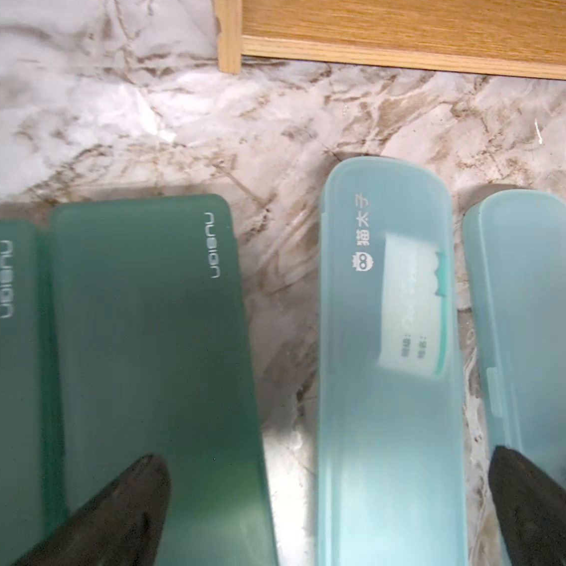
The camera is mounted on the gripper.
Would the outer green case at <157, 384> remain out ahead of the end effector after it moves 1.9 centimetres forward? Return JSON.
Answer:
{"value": true}
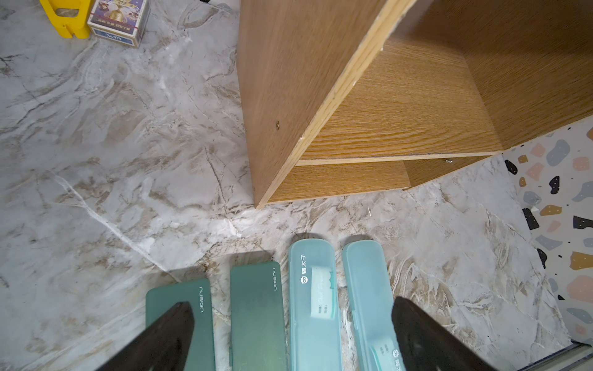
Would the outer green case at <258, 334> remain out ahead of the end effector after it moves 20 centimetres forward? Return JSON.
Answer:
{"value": false}
